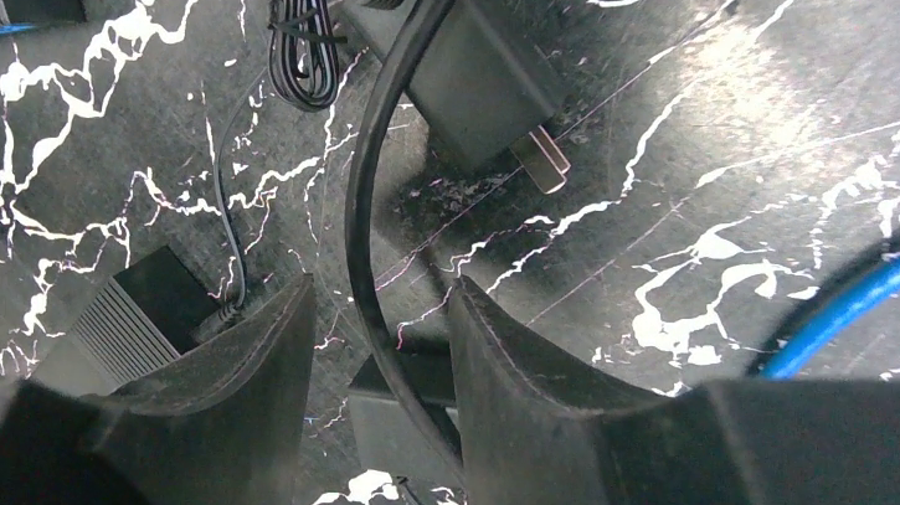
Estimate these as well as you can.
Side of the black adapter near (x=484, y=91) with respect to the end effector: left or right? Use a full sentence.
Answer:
To bring the tool in line with the black adapter near (x=484, y=91), nudge it right.
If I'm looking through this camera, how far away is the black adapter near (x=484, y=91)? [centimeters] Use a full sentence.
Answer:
From the lens, the black adapter near (x=484, y=91) is about 11.7 centimetres away.
